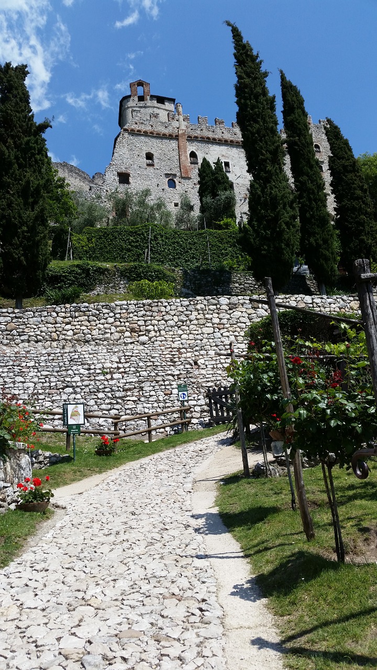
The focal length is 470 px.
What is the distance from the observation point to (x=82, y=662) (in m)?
3.14

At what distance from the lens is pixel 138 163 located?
132 ft

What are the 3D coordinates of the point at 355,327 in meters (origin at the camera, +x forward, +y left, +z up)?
(12.82, -4.61, 0.21)

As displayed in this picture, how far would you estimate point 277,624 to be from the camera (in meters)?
3.53

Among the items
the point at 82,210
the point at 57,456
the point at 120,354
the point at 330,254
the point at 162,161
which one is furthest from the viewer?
the point at 162,161

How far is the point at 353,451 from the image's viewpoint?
4.27m

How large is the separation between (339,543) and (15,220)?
51.0 feet

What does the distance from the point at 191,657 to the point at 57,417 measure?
11.6 metres

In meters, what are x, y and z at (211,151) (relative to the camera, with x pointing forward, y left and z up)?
(42.47, -2.12, 16.74)

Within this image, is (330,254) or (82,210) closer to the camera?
(330,254)

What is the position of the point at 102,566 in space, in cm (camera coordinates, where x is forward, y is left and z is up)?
(499, 92, -248)

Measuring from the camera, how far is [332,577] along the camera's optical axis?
12.9ft

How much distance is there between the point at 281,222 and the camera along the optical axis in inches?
726

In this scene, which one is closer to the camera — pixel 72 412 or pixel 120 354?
pixel 72 412

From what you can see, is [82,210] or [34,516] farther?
[82,210]

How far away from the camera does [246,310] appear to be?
1694 cm

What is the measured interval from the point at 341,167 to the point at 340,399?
22230 millimetres

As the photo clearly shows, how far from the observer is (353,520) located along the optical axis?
5.23 meters

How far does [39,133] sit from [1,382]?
986 cm

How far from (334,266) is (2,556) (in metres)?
18.5

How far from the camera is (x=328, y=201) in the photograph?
42656mm

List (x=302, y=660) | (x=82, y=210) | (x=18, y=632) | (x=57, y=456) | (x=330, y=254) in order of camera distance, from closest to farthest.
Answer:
(x=302, y=660) < (x=18, y=632) < (x=57, y=456) < (x=330, y=254) < (x=82, y=210)

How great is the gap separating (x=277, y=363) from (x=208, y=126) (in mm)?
41925
